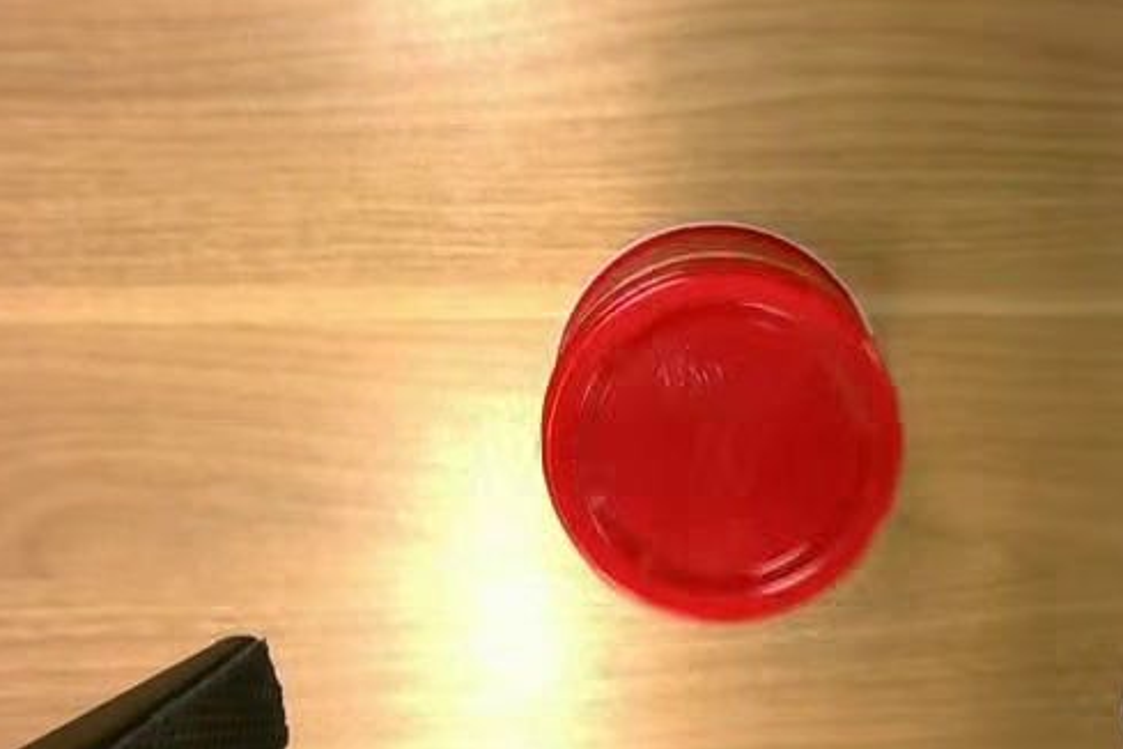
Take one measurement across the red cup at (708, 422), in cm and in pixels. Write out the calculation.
Physical size ≈ 6.1 cm
Edges: (543, 422), (899, 422)
Size in the image = 899 - 543 = 356 px
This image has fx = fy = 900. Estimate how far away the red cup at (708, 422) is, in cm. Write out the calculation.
Depth = focal length · physical size / size in the image = 900 · 6.1 / 356 = 15.4 cm
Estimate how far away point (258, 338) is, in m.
0.27
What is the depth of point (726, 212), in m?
0.26
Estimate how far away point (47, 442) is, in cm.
26.8
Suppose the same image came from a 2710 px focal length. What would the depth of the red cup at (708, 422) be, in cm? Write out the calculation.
Depth = focal length · physical size / size in the image = 2710 · 6.1 / 356 = 46.4 cm
